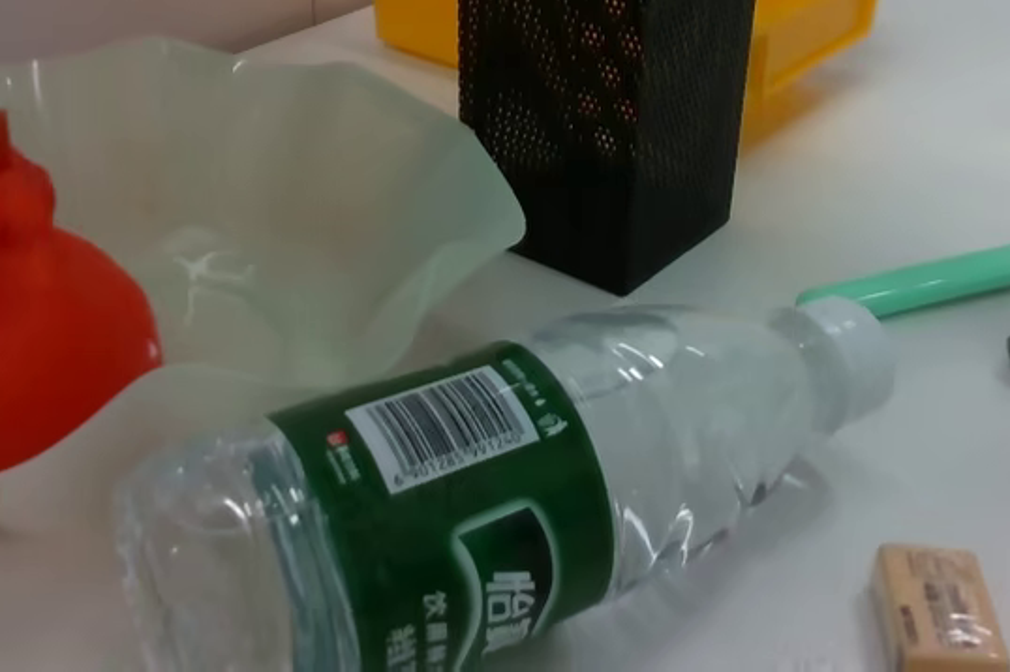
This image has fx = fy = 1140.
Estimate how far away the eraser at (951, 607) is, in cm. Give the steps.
True size ≈ 2.4 cm
Opposite edges: (875, 607), (994, 607)
Apparent size = 994 − 875 = 119 px
Depth = focal length × true size / apparent size = 1140 × 2.4 / 119 = 23.0 cm
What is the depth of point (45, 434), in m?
0.265
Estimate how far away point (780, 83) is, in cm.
46.9
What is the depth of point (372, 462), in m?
0.201
